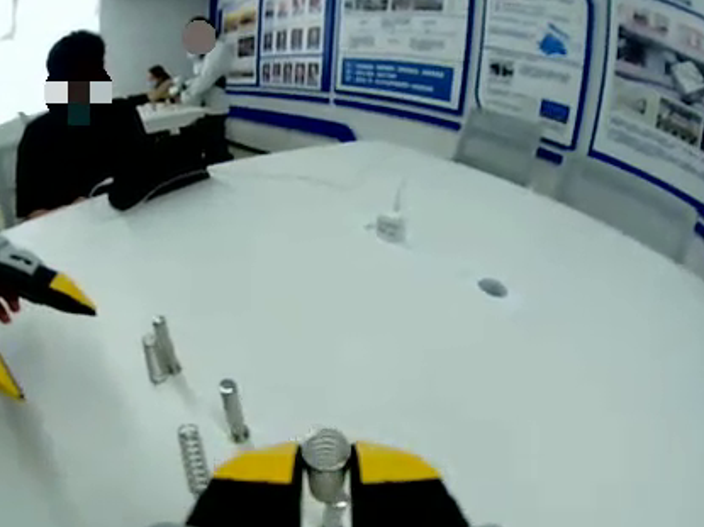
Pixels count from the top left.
For my depth test, please say which of the point at x=514, y=509 and the point at x=462, y=53 is the farther object.
Answer:
The point at x=462, y=53
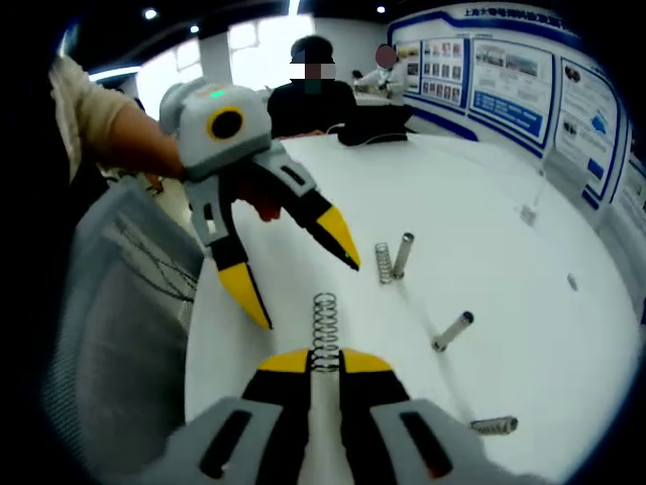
For my depth test, please say which of the point at x=468, y=114 and the point at x=429, y=250 is the farther object.
Answer:
The point at x=468, y=114
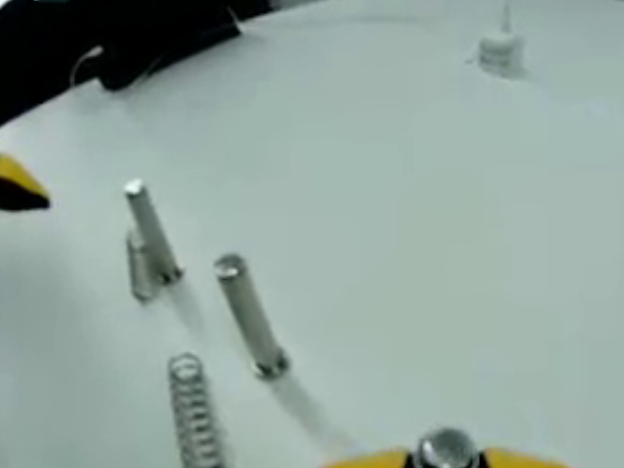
For my depth test, please say which of the point at x=272, y=240 and the point at x=308, y=21 is the farther object.
Answer:
The point at x=308, y=21
